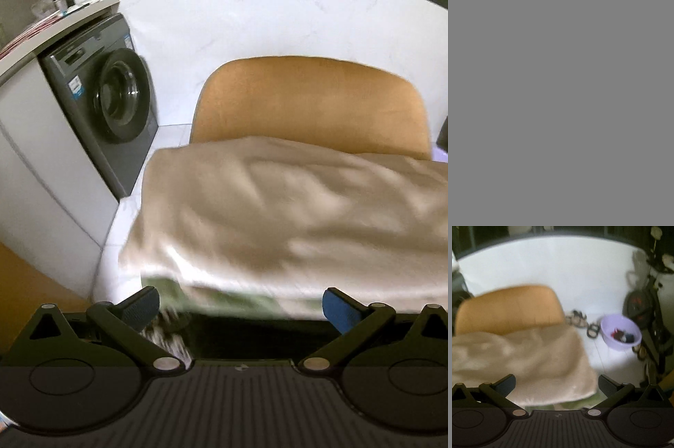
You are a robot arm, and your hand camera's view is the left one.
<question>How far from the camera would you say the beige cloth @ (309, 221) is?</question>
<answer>It's about 20.2 cm away.</answer>
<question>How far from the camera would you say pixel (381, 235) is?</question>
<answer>It's about 18.5 cm away.</answer>
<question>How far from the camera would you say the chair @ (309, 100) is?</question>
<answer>It's about 32.1 cm away.</answer>
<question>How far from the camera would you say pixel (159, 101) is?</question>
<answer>It's about 142.4 cm away.</answer>
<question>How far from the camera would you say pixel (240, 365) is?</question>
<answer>It's about 6.0 cm away.</answer>
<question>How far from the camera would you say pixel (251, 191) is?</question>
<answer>It's about 22.4 cm away.</answer>
